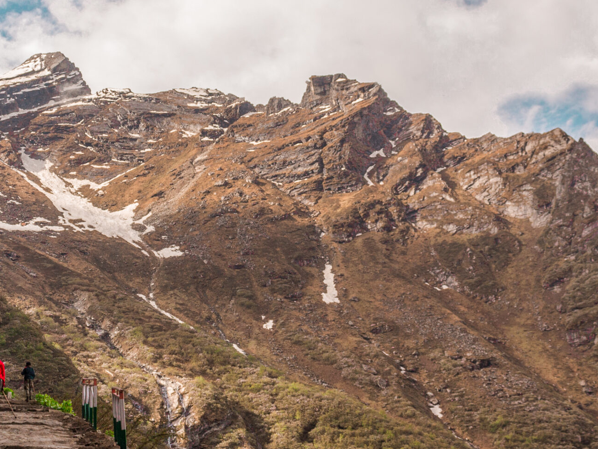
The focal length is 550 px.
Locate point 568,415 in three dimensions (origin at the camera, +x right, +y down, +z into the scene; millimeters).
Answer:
(33517, 24317, 78676)

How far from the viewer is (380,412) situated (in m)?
60.4

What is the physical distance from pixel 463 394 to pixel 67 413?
77.1 meters

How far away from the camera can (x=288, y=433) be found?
52.0 meters

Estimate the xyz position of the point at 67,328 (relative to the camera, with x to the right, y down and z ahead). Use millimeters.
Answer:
(-28081, 12545, 63710)

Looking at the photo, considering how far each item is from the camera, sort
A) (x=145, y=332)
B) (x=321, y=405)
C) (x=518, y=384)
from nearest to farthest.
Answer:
(x=321, y=405) < (x=145, y=332) < (x=518, y=384)

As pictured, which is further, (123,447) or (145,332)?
(145,332)

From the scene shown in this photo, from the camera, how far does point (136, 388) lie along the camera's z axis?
52.3 m

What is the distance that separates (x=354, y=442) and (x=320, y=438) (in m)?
3.01

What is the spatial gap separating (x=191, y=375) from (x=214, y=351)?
7.82 metres

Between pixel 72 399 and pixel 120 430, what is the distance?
489 inches

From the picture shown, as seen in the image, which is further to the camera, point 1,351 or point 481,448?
point 481,448

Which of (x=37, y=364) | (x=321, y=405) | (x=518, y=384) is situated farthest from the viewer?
(x=518, y=384)

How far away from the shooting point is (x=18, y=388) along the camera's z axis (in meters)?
37.7

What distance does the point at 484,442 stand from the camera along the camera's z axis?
74.3 metres

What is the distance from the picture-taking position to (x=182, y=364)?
63.2 metres

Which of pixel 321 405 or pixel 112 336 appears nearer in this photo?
pixel 321 405

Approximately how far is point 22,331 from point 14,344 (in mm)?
3330

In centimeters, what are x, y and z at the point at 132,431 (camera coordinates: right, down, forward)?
(-423, 517, 1359)

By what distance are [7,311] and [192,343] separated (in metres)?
22.9

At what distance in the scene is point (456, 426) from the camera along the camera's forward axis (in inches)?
3068

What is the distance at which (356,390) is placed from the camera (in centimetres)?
7862

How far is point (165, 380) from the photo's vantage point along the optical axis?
189ft
